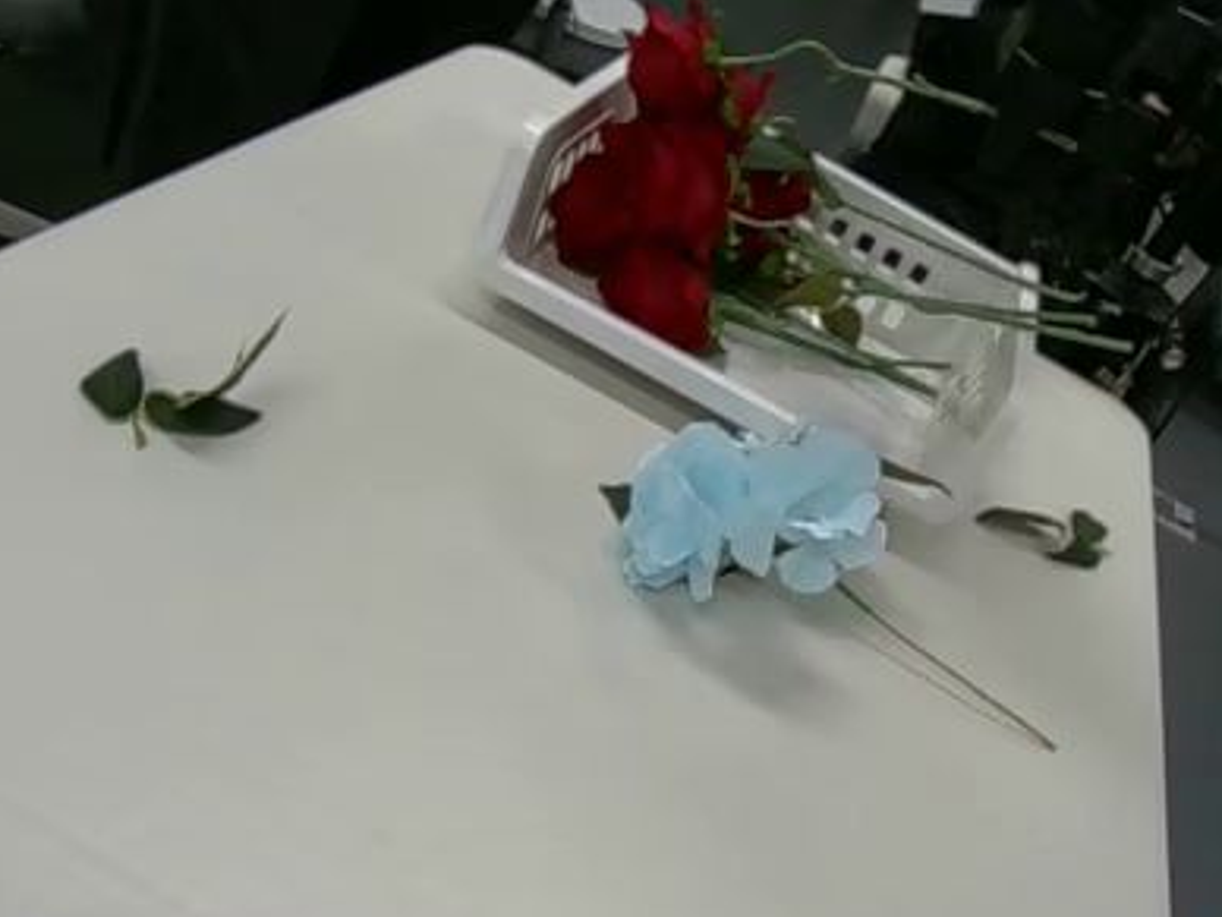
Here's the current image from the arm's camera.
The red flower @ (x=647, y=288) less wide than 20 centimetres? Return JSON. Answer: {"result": true}
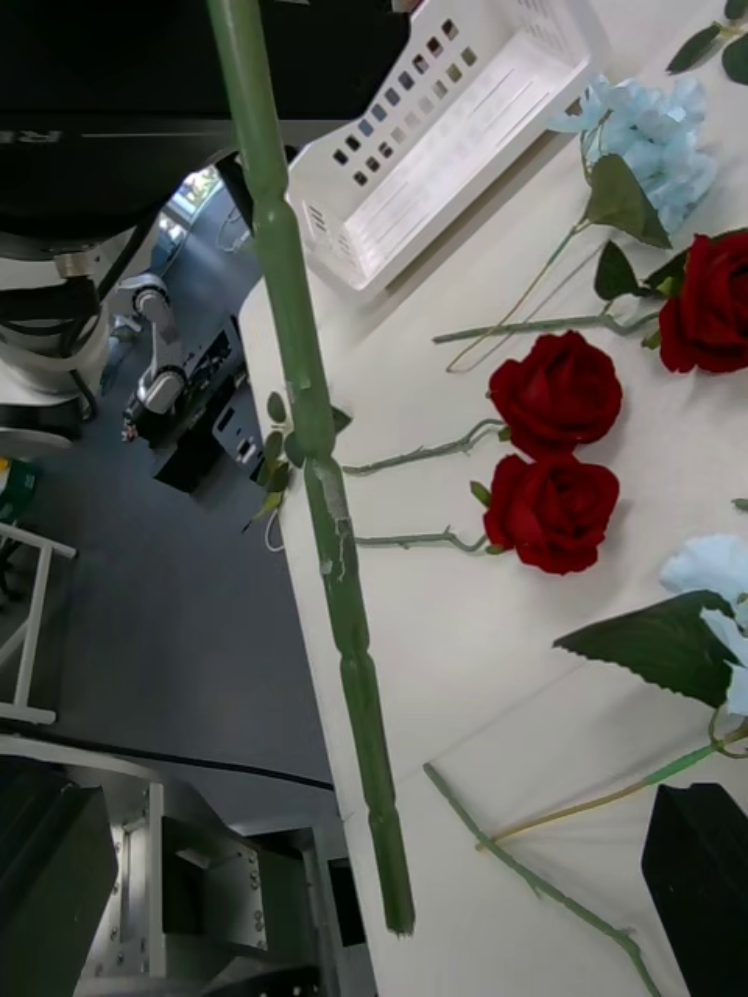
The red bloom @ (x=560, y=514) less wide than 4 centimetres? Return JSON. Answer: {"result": false}
